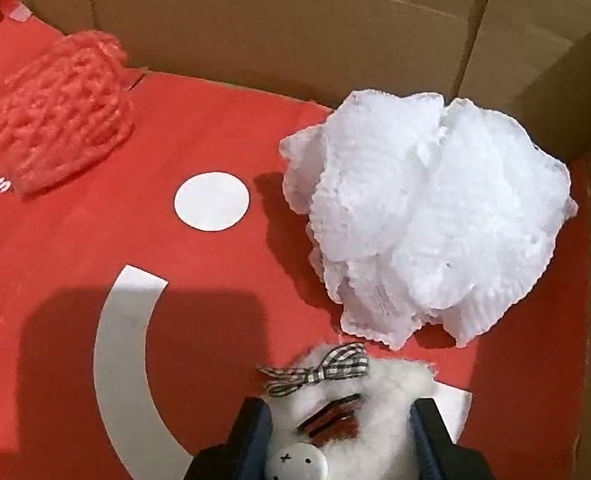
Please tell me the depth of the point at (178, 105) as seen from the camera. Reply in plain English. The point at (178, 105) is at a depth of 225 millimeters.
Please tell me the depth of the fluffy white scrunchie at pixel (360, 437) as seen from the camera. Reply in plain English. The fluffy white scrunchie at pixel (360, 437) is at a depth of 100 millimeters.
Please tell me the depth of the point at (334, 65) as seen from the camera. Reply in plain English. The point at (334, 65) is at a depth of 202 millimeters.
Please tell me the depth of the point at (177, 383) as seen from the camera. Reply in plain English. The point at (177, 383) is at a depth of 141 millimeters.
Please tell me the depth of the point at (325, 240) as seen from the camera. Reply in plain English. The point at (325, 240) is at a depth of 131 millimeters.
